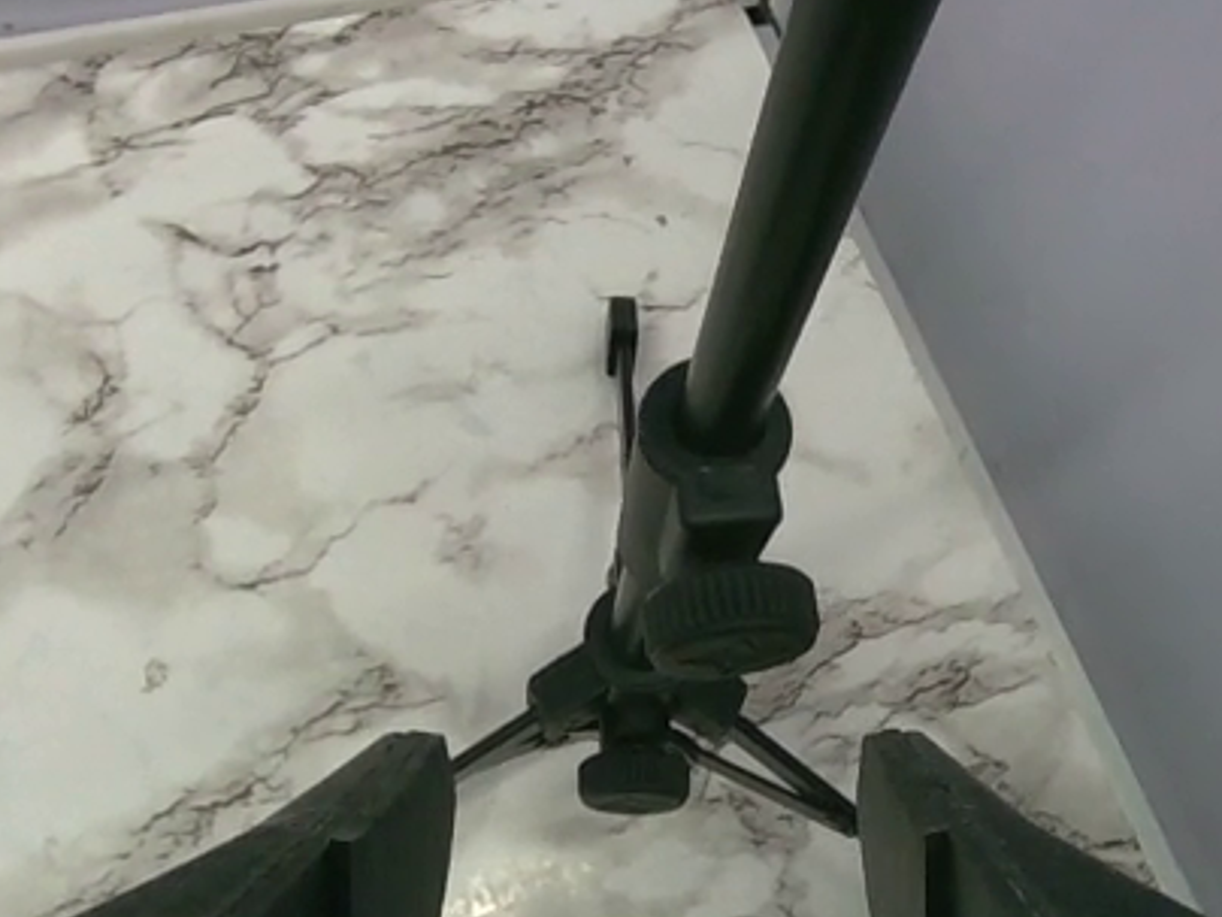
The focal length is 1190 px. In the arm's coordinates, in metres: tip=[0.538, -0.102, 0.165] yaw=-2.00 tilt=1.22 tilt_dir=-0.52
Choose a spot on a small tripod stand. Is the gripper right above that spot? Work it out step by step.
Small tripod stand: pixel (718, 528)
Where the gripper would land: (536, 885)
Error right in the picture ≈ 0.004 m
Error up in the picture ≈ 0.025 m
Picture right, in the arm's axes = (cos(yaw), sin(yaw)) = (cos(-2.00), sin(-2.00)) = (-0.416, -0.909)
Picture up, in the arm's axes = (-sin(yaw), cos(yaw)) = (0.909, -0.416)
Move = error right * picture right + error up * picture up = 0.004 * (-0.416, -0.909) + 0.025 * (0.909, -0.416) = (0.021, -0.014) m
New position = tip + move = (0.538, -0.102) + (0.021, -0.014) = (0.559, -0.116) m
Length of the move = sqrt(0.021^2 + (-0.014)^2) = 0.025 m
Lined up (within 0.02 m)? 0.025 >= 0.02, so no
